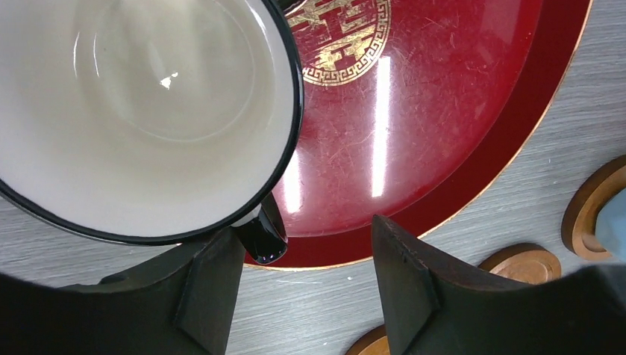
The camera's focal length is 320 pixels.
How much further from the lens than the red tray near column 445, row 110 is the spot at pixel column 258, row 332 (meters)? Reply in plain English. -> Something like 0.04 m.
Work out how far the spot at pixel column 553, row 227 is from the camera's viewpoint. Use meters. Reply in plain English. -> 0.30 m.
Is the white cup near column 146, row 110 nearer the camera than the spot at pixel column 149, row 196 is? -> No
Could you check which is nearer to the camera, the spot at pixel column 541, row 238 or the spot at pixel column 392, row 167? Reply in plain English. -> The spot at pixel column 392, row 167, by the look of it.
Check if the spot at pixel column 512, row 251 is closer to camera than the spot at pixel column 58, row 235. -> No
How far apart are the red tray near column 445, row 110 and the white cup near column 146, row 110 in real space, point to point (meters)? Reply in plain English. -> About 0.18 m apart.
